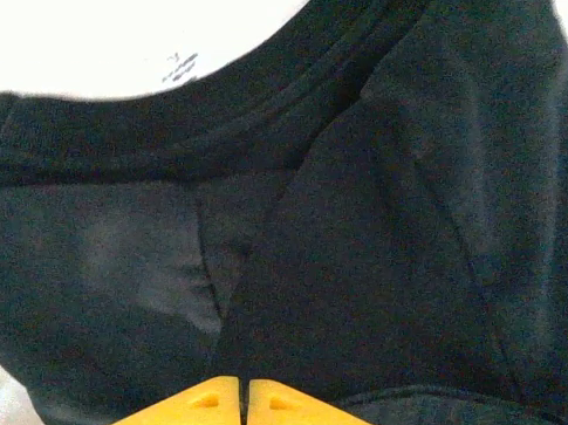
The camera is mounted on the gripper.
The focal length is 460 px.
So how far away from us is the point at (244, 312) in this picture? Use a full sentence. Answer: In this image, the depth of the point at (244, 312) is roughly 159 millimetres.
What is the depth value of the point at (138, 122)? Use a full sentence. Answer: In this image, the depth of the point at (138, 122) is roughly 165 millimetres.
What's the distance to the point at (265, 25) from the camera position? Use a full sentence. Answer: In this image, the depth of the point at (265, 25) is roughly 180 millimetres.
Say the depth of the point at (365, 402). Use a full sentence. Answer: The camera's distance to the point at (365, 402) comes out to 169 millimetres.
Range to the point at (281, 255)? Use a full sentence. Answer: The image puts the point at (281, 255) at a depth of 163 millimetres.
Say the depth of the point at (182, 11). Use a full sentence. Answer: The distance between the lens and the point at (182, 11) is 173 millimetres.
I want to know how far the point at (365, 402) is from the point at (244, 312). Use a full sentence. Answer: The real-world distance between the point at (365, 402) and the point at (244, 312) is approximately 57 millimetres.
